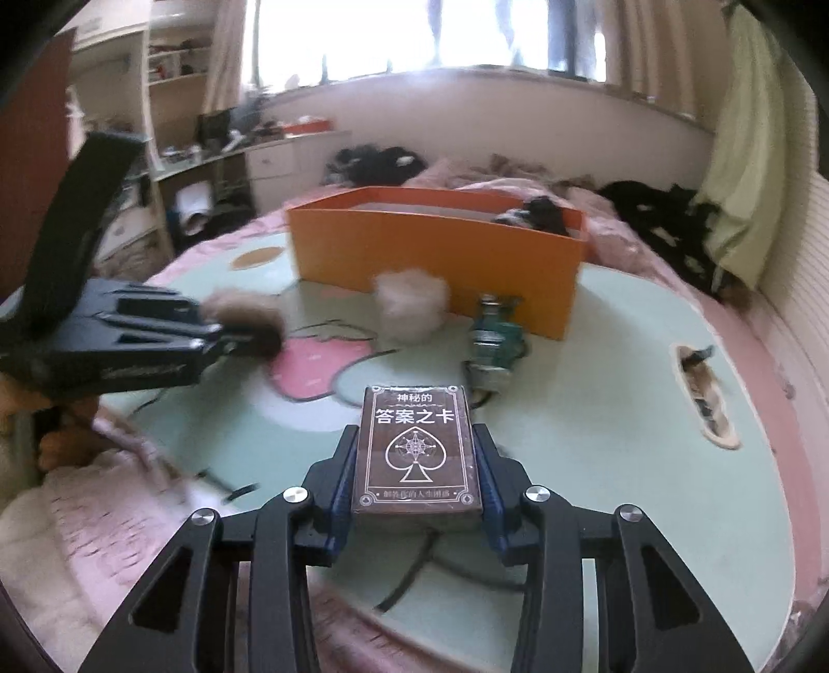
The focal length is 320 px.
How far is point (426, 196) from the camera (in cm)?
30.5
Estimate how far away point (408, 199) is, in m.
0.315
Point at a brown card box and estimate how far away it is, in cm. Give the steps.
Position in the image: (415, 458)
Edges: (357, 457), (474, 456)
Size in pixels = √((474 - 357)² + (457 - 456)²) = 117 px
True size ≈ 3.7 cm
Depth = focal length · true size / size in pixels = 320 · 3.7 / 117 = 10.1 cm
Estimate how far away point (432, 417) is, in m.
0.110
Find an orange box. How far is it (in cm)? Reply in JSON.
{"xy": [343, 246], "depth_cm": 23.2}
